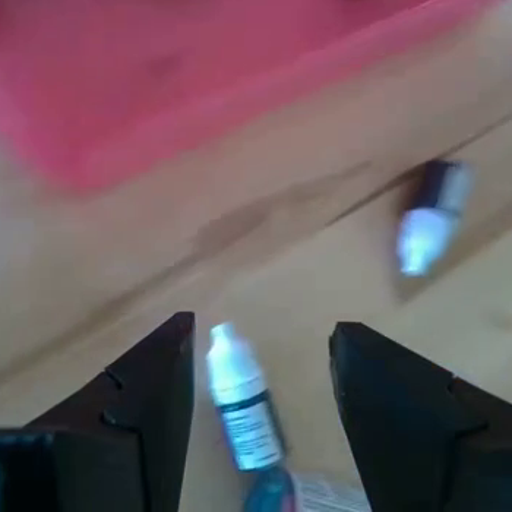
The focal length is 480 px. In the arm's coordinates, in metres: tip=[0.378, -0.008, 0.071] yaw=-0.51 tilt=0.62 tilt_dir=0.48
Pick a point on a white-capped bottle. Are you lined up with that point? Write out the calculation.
White-capped bottle: pixel (243, 403)
Going straight down, the gripper lands at: (187, 335)
Gap right in the picture ≈ 0.014 m
Gap up in the picture ≈ -0.022 m
Picture right, in the arm's axes = (cos(yaw), sin(yaw)) = (cos(-0.51), sin(-0.51)) = (0.873, -0.488)
Picture up, in the arm's axes = (-sin(yaw), cos(yaw)) = (0.488, 0.873)
Move = gap right * picture right + gap up * picture up = 0.014 * (0.873, -0.488) + (-0.022) * (0.488, 0.873) = (0.001, -0.026) m
New position = tip + move = (0.378, -0.008) + (0.001, -0.026) = (0.379, -0.034) m
Distance to move = sqrt(0.001^2 + (-0.026)^2) = 0.026 m
Lined up (within 0.02 m)? 0.026 >= 0.02, so no
